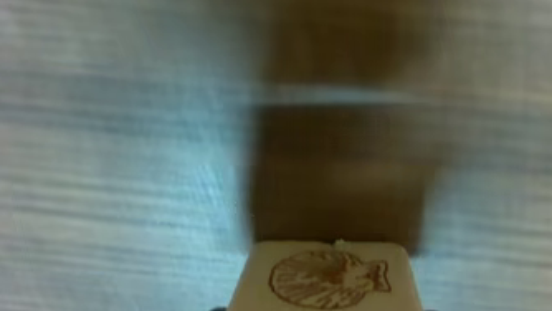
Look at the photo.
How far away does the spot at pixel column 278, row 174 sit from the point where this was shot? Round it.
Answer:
10 centimetres
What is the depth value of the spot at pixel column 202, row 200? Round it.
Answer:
10 centimetres
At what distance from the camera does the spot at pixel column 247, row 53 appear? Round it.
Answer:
9 centimetres
